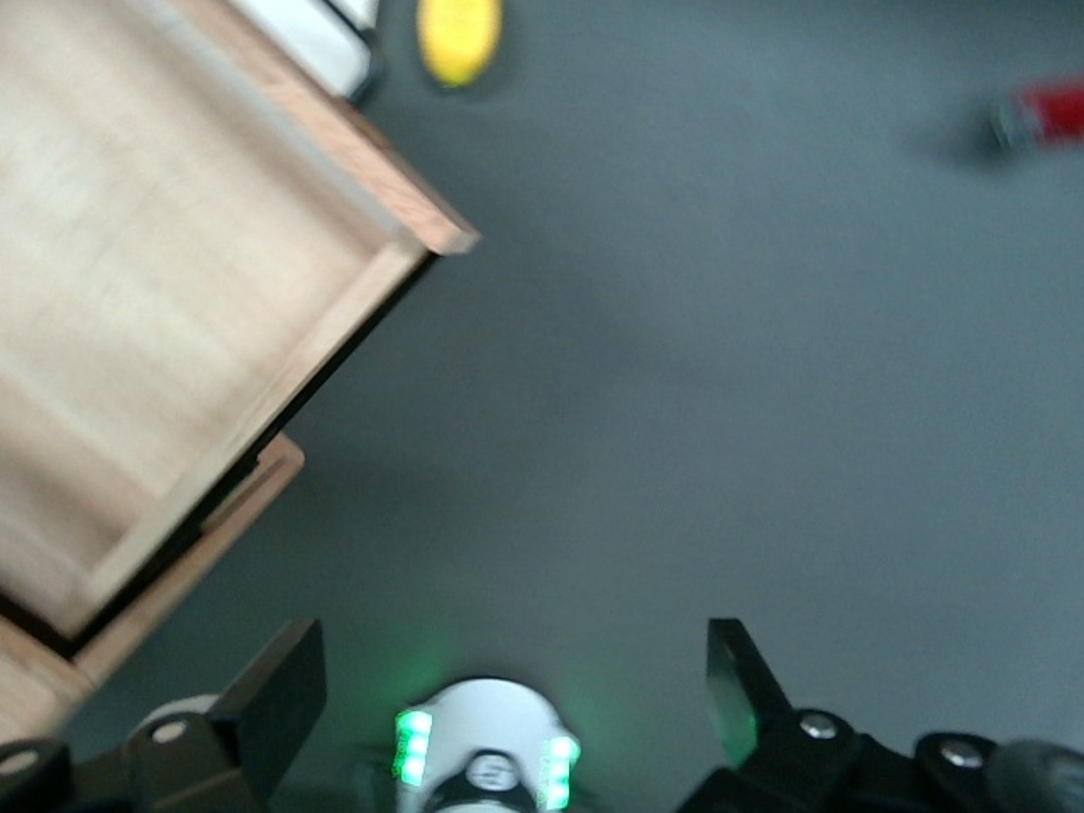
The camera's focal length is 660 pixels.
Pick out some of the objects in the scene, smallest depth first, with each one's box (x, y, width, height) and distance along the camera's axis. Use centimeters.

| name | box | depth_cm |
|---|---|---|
| wooden drawer | [0, 435, 303, 309] | 30.8 |
| wooden drawer | [0, 0, 476, 640] | 31.9 |
| yellow lemon | [417, 0, 84, 88] | 48.9 |
| red can | [993, 78, 91, 71] | 49.5 |

